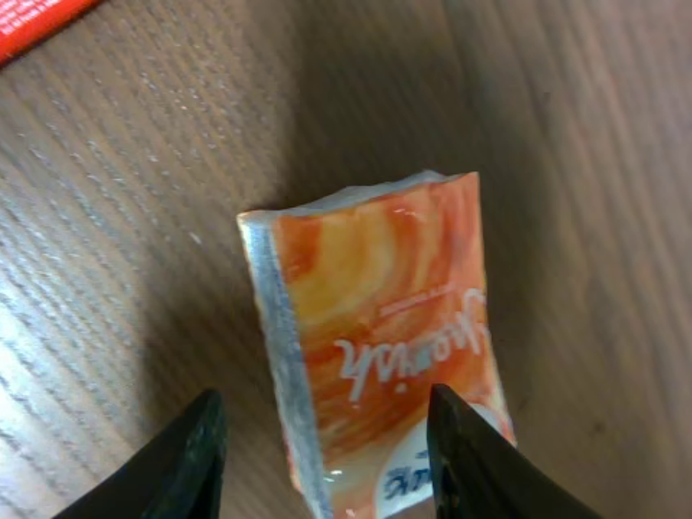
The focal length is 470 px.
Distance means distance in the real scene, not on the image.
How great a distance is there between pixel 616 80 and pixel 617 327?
85 mm

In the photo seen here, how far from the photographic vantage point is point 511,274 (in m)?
0.149

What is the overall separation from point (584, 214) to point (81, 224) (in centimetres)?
14.9

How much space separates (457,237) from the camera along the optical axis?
97mm

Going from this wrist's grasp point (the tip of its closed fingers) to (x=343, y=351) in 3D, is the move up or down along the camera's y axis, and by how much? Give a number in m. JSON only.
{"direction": "up", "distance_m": 0.017}

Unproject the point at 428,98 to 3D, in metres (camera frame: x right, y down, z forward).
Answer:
(0.023, -0.044, 0.130)

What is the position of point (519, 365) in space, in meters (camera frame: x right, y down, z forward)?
(0.056, 0.034, 0.154)

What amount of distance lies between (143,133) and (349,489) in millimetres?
87

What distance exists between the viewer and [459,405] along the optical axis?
0.084 meters

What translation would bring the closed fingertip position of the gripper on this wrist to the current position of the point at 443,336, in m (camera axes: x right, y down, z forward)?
(0.026, -0.018, 0.004)

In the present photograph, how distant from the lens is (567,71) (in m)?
0.150

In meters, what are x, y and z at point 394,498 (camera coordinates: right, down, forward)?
(0.010, 0.050, 0.098)

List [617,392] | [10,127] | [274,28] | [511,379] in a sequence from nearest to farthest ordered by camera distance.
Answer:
[10,127], [274,28], [511,379], [617,392]

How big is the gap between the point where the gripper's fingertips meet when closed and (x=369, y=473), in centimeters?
1.4

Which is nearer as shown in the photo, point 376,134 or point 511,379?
point 376,134

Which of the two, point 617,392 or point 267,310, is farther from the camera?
point 617,392

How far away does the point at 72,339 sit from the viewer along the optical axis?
0.099 metres

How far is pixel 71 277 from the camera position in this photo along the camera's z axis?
0.097 metres

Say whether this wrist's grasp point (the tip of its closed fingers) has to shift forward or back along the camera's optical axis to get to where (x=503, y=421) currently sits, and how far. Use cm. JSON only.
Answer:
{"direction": "forward", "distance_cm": 1.8}

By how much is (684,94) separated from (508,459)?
0.562 ft

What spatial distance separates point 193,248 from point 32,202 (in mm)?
34

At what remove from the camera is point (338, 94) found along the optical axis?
0.389 ft

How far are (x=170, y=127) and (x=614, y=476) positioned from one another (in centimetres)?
19.4

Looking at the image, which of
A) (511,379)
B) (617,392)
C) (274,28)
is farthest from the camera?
(617,392)

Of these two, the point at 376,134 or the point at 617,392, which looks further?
the point at 617,392

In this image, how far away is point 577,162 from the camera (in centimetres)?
15.5

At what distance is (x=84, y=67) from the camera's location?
94 mm
